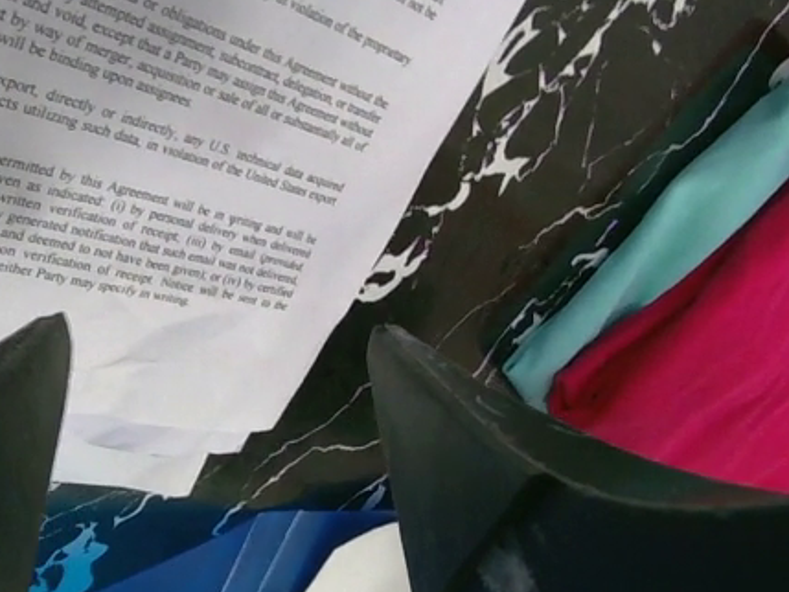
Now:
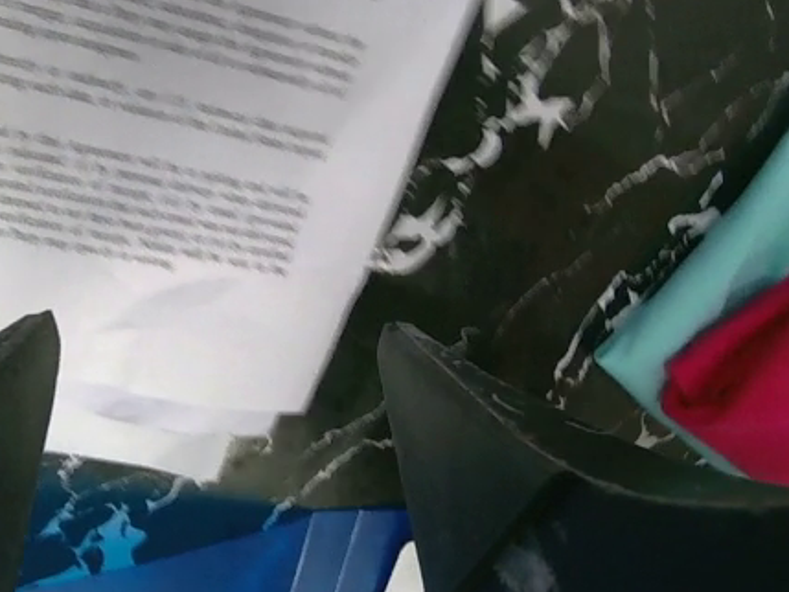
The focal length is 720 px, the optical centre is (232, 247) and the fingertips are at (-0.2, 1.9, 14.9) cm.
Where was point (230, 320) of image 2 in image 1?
[230, 352]
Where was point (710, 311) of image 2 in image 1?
[593, 331]
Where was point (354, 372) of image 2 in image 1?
[317, 391]
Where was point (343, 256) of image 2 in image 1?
[334, 290]
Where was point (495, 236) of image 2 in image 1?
[447, 271]
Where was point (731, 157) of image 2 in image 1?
[625, 208]
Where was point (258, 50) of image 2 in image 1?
[301, 105]
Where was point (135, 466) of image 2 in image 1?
[110, 486]
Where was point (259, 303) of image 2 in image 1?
[258, 335]
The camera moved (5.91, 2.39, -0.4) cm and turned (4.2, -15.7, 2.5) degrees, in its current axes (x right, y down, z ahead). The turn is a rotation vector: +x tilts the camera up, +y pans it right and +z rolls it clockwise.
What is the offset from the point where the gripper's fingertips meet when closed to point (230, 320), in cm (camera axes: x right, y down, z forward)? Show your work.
Match in image 1: (230, 352)
Lens distortion: small
Without the rotation = (230, 352) rotated by (-4.2, 15.7, -2.5) degrees = (440, 408)
Parallax in x = 440 - 230 = 210 px
Pixels from centre = 440 - 232 = 208 px
Depth = (focal length × move right - pixels from centre × move ahead) / parallax = (720 × 5.91 - 208 × (-0.4)) / 210 = (4255.2 - (-83.2)) / 210 = 4338.4 / 210 = 20.7 cm
Right of the camera = (x - centre x) × depth / focal length = (230 - 232) × 20.7 / 720 = -0.1 cm
Down from the camera = (y - centre y) × depth / focal length = (320 - 247) × 20.7 / 720 = 2.1 cm
From the fingertips = (right, down, depth) - fingertips = (-0.1, 2.1, 20.7) - (-0.2, 1.9, 14.9) = (0.1, 0.2, 5.8) cm
Between the fingers? no
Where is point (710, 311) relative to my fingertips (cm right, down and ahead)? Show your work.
Match in image 1: (593, 331)
Lens distortion: small
Without the rotation = (593, 331) rotated by (-4.2, 15.7, -2.5) degrees = (901, 385)
Parallax in x = 901 - 710 = 191 px
Pixels from centre = 901 - 232 = 669 px
Depth = (focal length × move right - pixels from centre × move ahead) / parallax = (720 × 5.91 - 669 × (-0.4)) / 191 = (4255.2 - (-267.6)) / 191 = 4522.8 / 191 = 23.7 cm
Right of the camera ≈ 16.0 cm
Down from the camera ≈ 2.1 cm
From the fingertips = (right, down, depth) - fingertips = (16.0, 2.1, 23.7) - (-0.2, 1.9, 14.9) = (16.2, 0.2, 8.8) cm
Between the fingers? no
